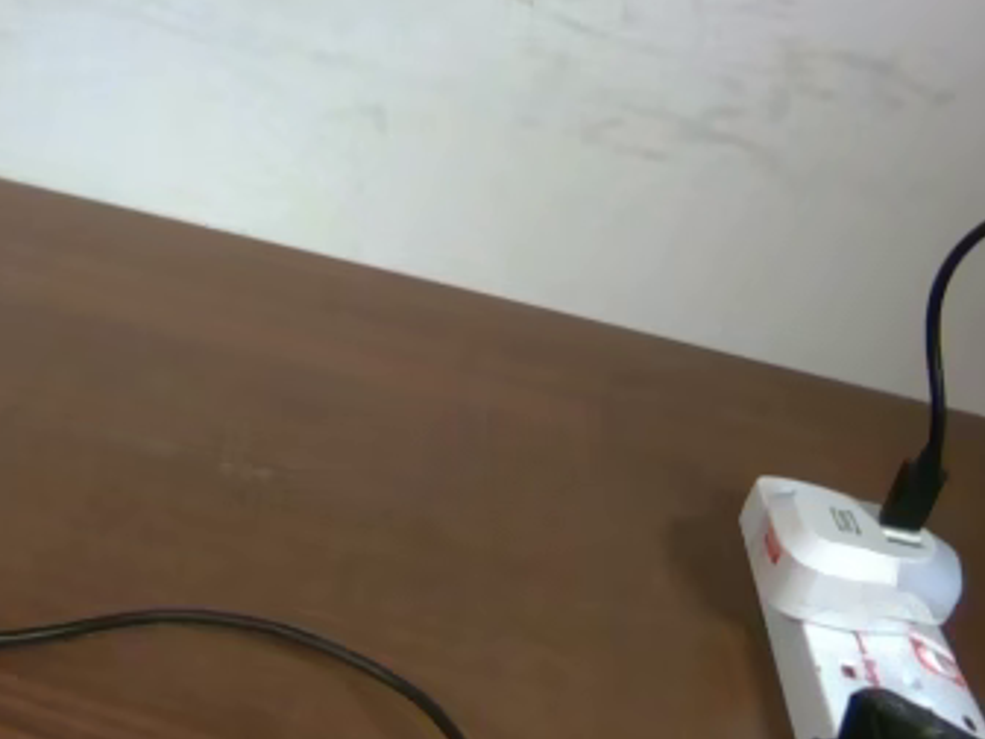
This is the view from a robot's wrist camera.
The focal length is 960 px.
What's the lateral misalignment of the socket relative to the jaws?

right 7 inches

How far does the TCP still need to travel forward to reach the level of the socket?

approx. 8 inches

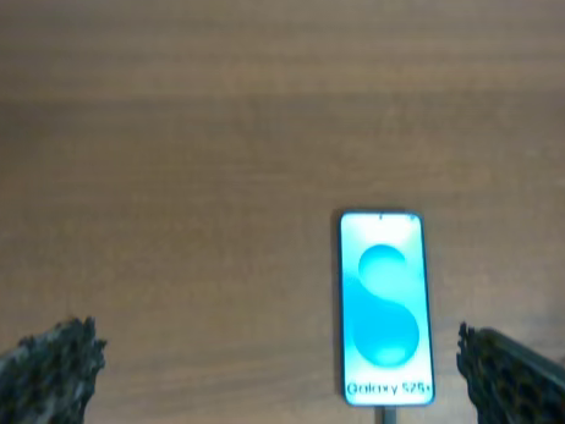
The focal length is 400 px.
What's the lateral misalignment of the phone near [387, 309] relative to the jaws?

right 3 inches

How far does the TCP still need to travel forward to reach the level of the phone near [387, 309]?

approx. 8 inches

